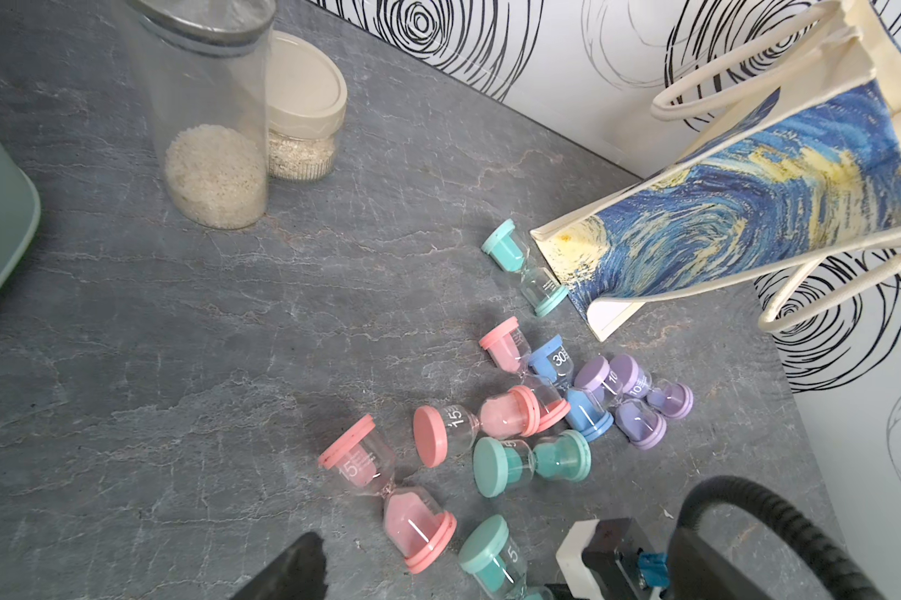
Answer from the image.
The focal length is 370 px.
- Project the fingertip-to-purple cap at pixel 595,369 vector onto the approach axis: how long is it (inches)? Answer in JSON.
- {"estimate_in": 10.8}
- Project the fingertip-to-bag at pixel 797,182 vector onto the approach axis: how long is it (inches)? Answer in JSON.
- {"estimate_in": 10.7}
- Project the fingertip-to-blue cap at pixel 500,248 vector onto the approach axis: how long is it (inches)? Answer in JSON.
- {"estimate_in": 13.0}
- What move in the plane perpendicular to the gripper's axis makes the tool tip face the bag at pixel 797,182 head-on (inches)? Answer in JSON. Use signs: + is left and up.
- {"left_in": -10.1, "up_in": 2.1}
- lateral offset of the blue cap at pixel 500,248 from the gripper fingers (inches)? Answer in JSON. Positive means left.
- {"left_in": -0.2}
